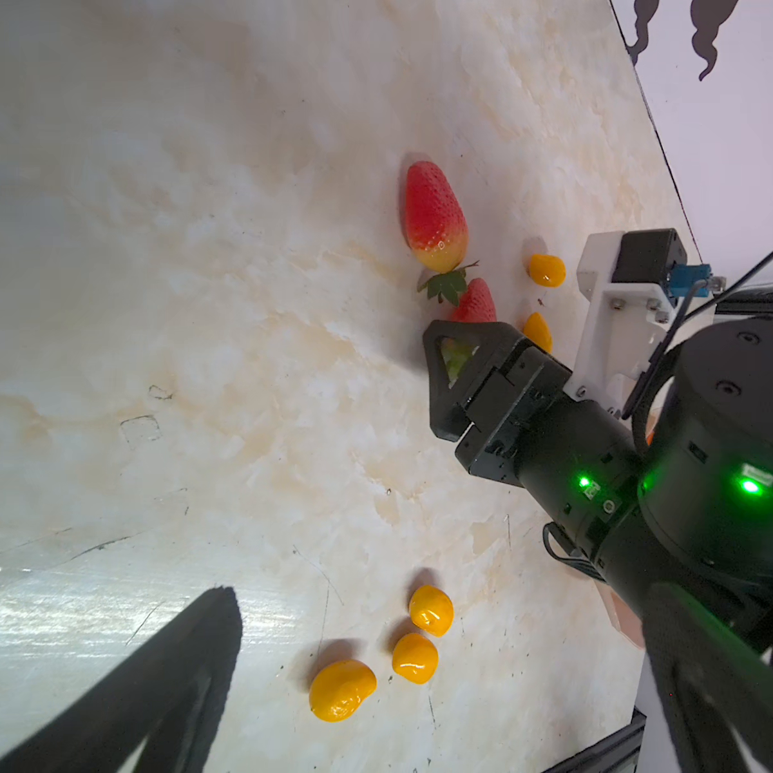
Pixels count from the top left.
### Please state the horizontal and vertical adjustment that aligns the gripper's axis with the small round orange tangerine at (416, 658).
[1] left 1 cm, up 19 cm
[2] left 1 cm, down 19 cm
[2]

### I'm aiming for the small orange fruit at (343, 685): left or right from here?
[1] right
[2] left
[2]

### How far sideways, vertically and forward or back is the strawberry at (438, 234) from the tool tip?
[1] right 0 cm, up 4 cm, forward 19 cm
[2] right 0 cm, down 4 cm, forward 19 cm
[1]

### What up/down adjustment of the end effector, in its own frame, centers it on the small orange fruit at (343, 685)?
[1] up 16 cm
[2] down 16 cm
[2]

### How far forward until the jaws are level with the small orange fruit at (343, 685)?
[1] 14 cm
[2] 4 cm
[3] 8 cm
[3]

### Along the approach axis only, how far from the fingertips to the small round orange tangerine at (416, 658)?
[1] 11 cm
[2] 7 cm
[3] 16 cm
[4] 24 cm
[1]

